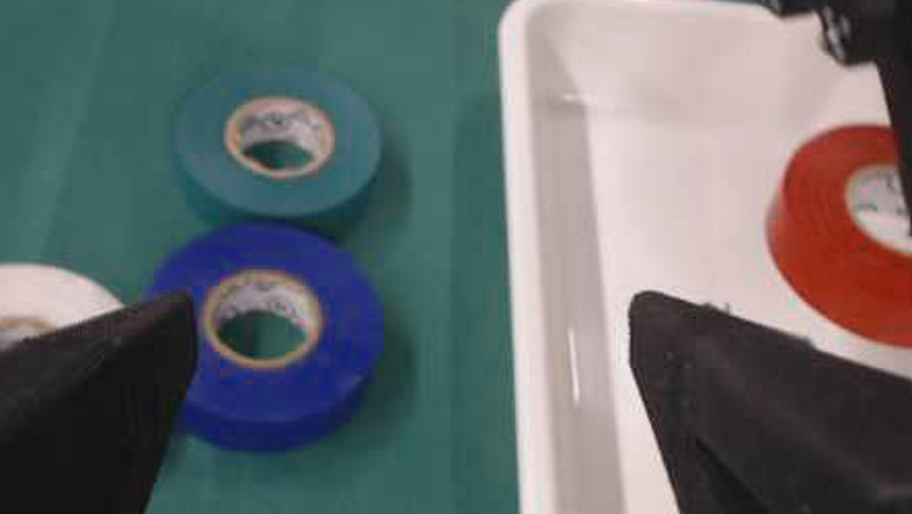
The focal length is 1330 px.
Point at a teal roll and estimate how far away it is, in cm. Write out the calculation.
Location: (251, 120)
Edges: (176, 138), (378, 157)
Apparent span = sqrt((378 - 176)**2 + (157 - 138)**2) = 203 px
True span ~ 6.8 cm
Depth = focal length * true span / apparent span = 1330 * 6.8 / 203 = 44.6 cm
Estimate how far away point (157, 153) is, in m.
0.460
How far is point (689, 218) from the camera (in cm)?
48.2
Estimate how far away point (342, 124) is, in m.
0.461
